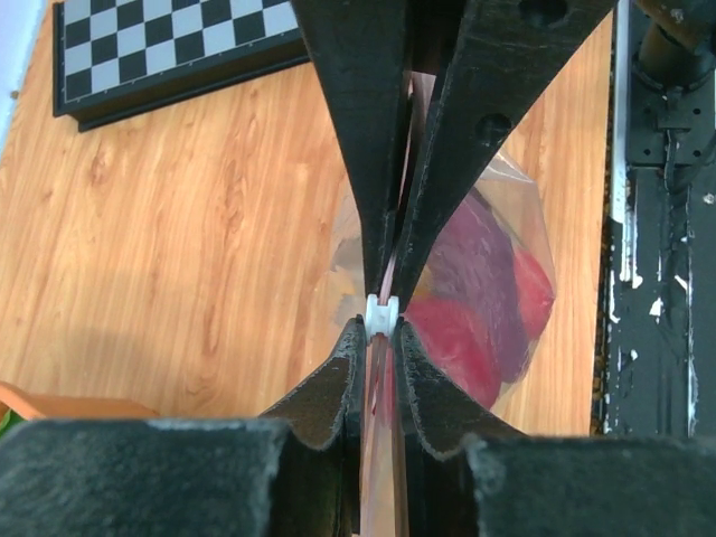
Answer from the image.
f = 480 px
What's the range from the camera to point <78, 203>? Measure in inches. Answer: Approximately 22.8 inches.
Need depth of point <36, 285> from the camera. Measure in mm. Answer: 568 millimetres from the camera.
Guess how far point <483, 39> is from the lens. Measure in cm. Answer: Estimated at 8.4 centimetres.
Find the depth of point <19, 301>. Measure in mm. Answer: 569 millimetres.
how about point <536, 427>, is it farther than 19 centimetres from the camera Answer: Yes
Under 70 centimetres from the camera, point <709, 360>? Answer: Yes
